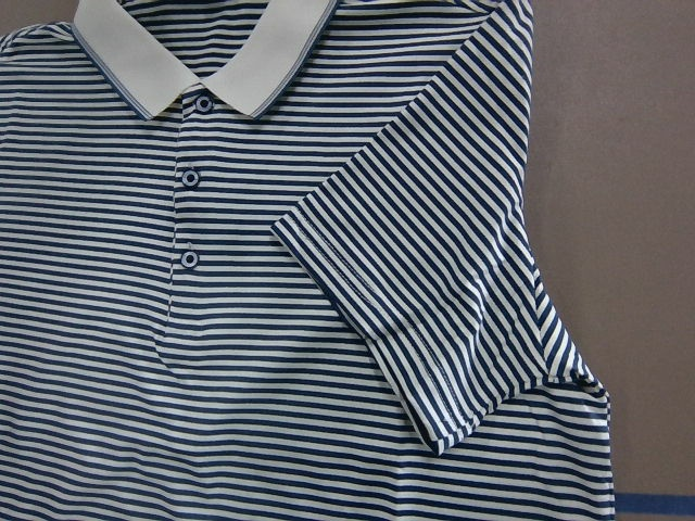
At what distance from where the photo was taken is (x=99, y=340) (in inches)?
12.28

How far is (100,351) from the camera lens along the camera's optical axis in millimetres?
311

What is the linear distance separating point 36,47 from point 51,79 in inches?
1.14

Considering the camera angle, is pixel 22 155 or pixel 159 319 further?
pixel 22 155

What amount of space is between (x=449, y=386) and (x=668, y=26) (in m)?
0.235

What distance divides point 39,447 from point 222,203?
0.189 metres

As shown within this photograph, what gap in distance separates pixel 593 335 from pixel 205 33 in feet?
0.981

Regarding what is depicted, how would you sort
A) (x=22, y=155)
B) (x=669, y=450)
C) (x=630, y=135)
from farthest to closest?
1. (x=22, y=155)
2. (x=630, y=135)
3. (x=669, y=450)

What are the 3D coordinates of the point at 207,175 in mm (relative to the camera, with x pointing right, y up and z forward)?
(-86, 51, 308)

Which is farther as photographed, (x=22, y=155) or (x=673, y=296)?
(x=22, y=155)

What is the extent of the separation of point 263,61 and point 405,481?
0.854 feet

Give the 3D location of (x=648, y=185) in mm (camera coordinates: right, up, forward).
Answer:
(163, 40, 272)

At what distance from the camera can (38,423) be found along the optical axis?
31.1 centimetres

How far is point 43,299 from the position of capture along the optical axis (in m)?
0.322

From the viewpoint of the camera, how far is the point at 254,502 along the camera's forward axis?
28.3 centimetres

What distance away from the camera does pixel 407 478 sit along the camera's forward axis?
0.270 meters

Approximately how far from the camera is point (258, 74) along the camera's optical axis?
12.27 inches

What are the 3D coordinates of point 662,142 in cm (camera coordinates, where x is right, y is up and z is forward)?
(17.1, 6.3, 27.3)

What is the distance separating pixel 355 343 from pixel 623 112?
19.8cm

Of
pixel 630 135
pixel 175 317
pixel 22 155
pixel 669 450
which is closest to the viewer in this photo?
pixel 669 450

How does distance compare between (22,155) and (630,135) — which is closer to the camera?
(630,135)

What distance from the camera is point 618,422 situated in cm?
26.0

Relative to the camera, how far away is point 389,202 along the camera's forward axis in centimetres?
28.9
